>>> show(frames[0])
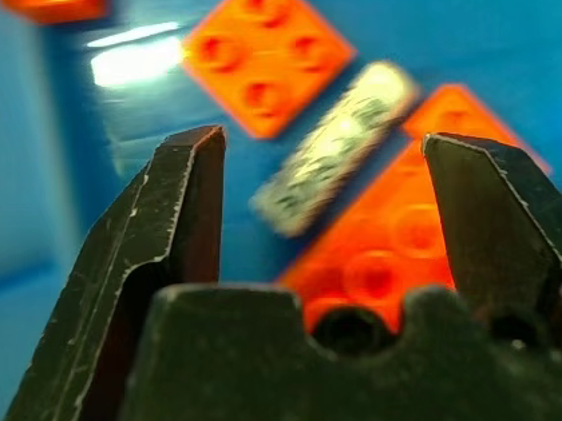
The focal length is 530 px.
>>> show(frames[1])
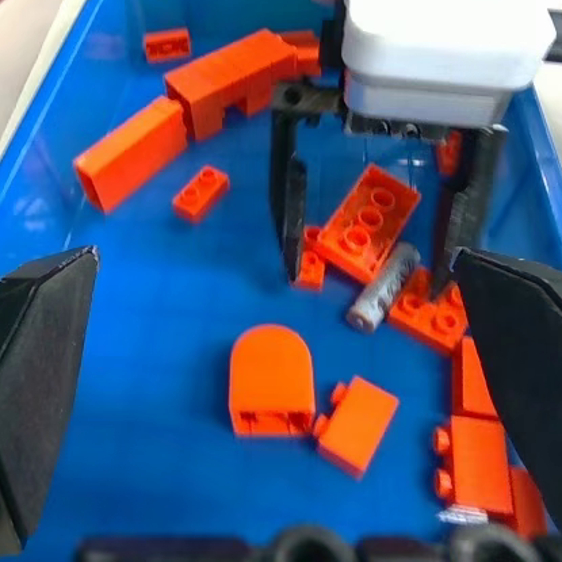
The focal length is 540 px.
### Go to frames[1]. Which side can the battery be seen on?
right

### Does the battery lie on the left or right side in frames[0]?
right

